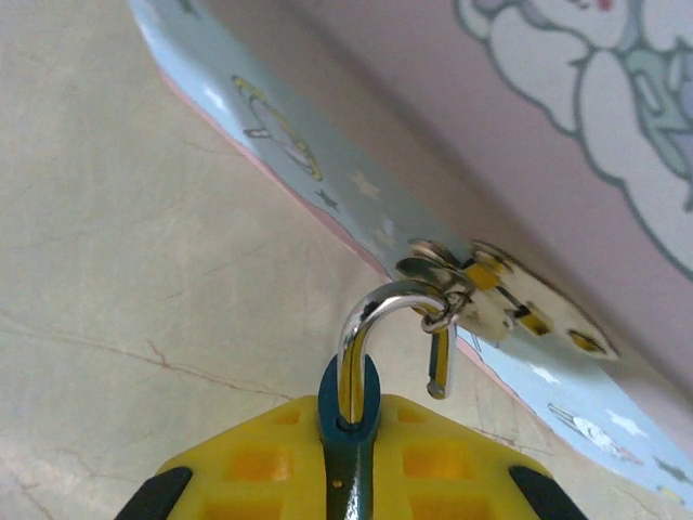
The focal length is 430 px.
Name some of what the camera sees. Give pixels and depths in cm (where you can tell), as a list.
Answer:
- padlock [349, 392]: 7.4 cm
- tin [271, 125]
- short darker leg [440, 363]: 8.8 cm
- small metal hasp [509, 310]
- silvery shackle [375, 302]: 7.5 cm

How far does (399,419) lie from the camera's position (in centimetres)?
7.9

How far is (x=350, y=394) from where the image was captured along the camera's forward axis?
0.07 metres

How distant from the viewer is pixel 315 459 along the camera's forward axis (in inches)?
2.59

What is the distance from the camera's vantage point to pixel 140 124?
0.338 feet

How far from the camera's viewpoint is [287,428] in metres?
0.08

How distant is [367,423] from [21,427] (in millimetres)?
80

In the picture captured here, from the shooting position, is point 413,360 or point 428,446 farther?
point 413,360

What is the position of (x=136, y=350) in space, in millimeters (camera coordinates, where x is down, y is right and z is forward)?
(21, -49, 101)

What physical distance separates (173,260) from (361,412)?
0.194 ft

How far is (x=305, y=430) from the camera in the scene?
2.99 inches

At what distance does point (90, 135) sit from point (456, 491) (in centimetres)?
10.6

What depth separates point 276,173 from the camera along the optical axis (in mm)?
101

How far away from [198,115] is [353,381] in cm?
7.6

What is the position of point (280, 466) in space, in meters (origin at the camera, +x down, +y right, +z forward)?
(0.034, -0.010, 0.071)

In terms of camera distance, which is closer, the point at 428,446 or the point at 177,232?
the point at 428,446

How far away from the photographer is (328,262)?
0.11 meters
